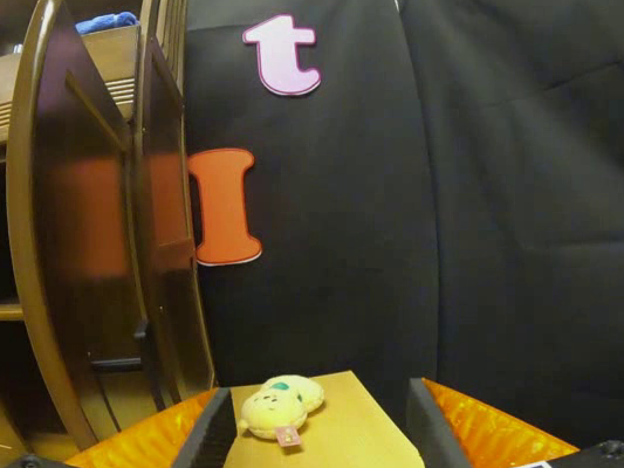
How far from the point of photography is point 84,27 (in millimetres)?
372

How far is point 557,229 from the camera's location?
695 mm

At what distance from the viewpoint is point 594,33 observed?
506 millimetres

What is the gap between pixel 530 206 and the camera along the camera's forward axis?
2.501ft

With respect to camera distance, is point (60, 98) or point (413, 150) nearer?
point (60, 98)

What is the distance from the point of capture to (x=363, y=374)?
994 mm

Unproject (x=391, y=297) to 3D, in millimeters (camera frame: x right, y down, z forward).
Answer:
(220, 201, 1001)

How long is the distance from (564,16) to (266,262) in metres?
1.03

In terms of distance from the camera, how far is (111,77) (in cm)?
36.4

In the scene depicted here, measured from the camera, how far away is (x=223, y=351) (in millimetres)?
950

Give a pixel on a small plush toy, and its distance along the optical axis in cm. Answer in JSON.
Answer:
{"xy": [276, 408], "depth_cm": 66.1}

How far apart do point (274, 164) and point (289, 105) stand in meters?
0.19

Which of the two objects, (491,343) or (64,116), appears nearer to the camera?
(64,116)

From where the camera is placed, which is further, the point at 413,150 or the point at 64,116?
the point at 413,150

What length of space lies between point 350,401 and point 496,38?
1102 millimetres

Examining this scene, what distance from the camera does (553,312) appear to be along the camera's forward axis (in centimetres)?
70.3

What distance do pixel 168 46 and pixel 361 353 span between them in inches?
38.07

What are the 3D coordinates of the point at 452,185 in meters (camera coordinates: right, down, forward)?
(0.391, -0.152, 0.979)
